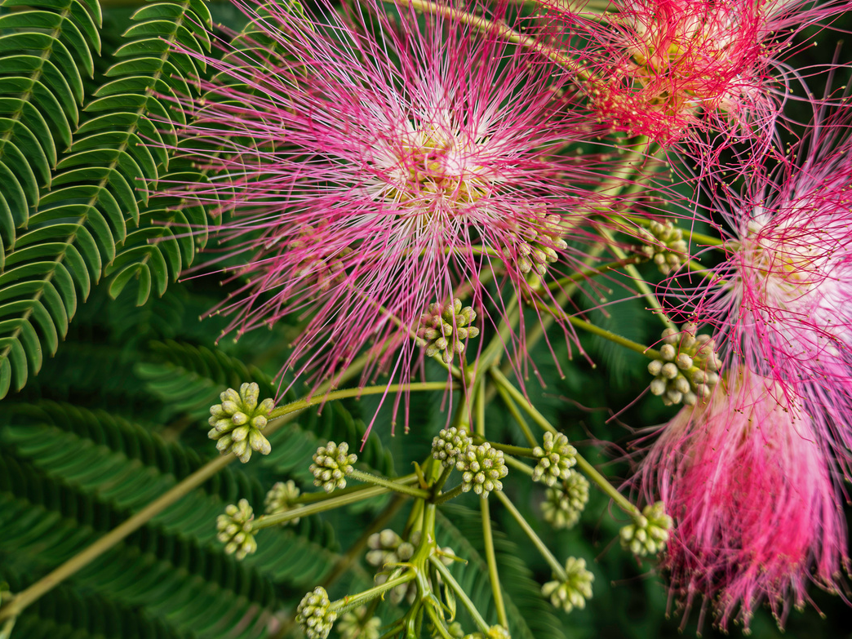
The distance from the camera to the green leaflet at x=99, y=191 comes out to 0.10 meters.
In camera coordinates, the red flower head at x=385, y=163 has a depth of 0.11 meters.
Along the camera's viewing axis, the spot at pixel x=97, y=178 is 0.10 meters out.
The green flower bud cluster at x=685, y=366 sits 0.10 meters from the camera.
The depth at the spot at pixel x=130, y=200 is 0.10 meters.
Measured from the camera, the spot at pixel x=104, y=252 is 0.10 meters away.
